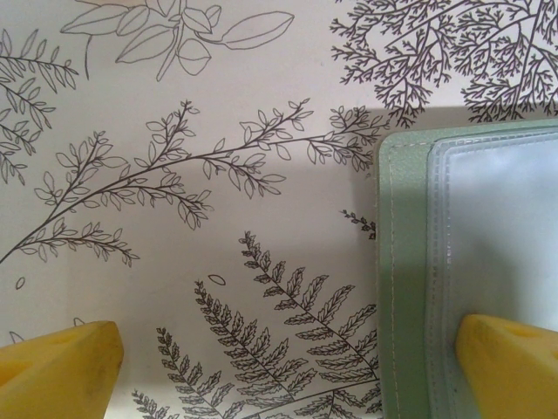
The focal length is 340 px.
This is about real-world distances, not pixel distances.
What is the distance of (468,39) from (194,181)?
0.09 metres

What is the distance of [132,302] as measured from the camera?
3.88 inches

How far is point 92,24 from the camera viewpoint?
94 millimetres

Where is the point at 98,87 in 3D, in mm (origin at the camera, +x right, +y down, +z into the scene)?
(-52, -34, 95)

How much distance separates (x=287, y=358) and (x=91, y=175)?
7.7 centimetres

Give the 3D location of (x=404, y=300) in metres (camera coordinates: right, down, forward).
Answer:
(0.033, 0.025, 0.092)

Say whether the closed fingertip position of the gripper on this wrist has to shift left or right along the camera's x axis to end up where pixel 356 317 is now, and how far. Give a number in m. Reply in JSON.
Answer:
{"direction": "right", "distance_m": 0.019}

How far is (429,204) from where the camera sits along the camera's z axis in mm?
87

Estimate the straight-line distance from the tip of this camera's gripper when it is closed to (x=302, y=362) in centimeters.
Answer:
1.2

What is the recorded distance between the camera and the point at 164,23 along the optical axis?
9.3cm

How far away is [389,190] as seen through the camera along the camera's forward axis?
0.288 ft

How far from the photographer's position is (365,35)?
9.2cm

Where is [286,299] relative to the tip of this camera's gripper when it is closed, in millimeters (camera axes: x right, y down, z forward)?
(-1, -9, 4)

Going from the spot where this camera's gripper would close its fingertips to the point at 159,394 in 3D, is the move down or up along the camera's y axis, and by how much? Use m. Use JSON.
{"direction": "down", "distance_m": 0.021}

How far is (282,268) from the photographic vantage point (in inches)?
3.81

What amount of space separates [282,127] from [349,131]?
1.8 cm

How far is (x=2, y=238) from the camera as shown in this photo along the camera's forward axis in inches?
3.86

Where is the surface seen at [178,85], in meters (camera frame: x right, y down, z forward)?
(-0.029, -0.035, 0.094)

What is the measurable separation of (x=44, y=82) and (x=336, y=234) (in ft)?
0.31

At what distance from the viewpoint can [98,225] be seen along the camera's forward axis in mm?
97

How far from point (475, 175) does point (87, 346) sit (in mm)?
101
